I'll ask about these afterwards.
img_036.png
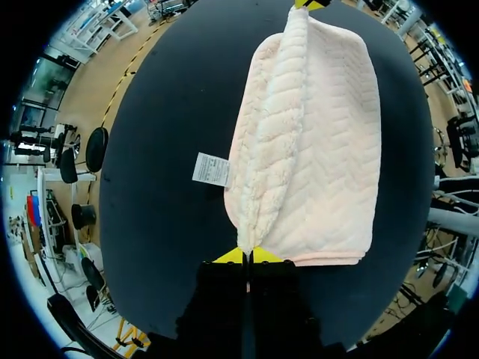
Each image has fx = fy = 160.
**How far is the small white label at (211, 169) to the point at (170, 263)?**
15.5cm.

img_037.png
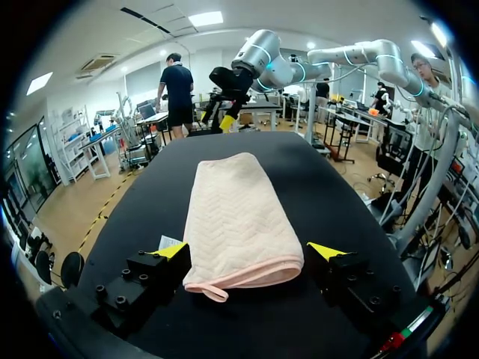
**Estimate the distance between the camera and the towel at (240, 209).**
28.2cm.

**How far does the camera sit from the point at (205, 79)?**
353.7cm.

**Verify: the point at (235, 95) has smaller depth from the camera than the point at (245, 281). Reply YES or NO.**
NO.

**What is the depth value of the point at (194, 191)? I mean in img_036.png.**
19.3cm.

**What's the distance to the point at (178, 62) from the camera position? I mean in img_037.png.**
143.6cm.

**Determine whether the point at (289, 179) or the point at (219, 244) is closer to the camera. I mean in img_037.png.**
The point at (219, 244).

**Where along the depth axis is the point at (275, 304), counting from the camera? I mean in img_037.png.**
17.3cm.

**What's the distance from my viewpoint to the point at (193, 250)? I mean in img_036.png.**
19.5cm.

